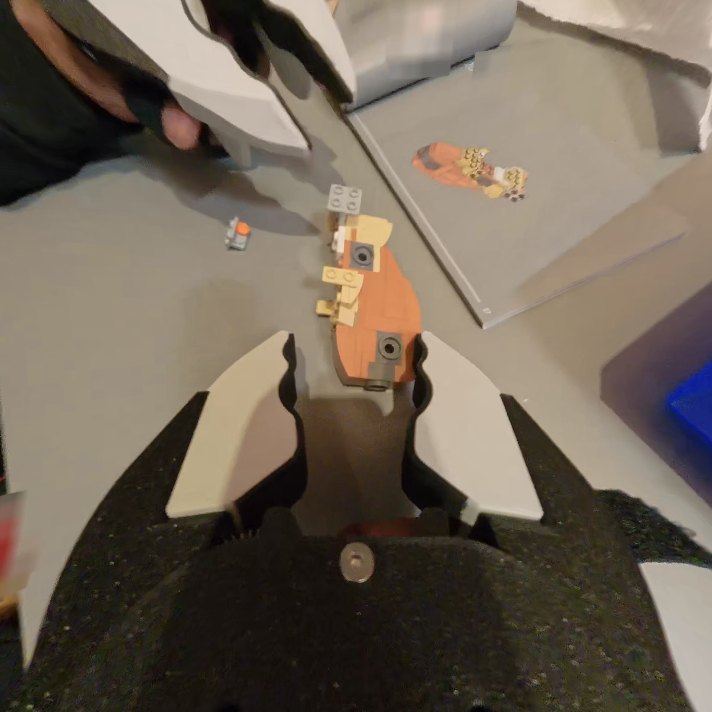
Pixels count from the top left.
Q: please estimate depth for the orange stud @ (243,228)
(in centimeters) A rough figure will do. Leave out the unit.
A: 19
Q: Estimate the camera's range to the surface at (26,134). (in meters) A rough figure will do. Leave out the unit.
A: 0.20
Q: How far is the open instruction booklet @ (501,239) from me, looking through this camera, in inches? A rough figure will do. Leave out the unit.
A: 7
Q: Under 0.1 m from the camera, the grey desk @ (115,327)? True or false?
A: false
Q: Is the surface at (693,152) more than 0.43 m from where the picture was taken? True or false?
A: false
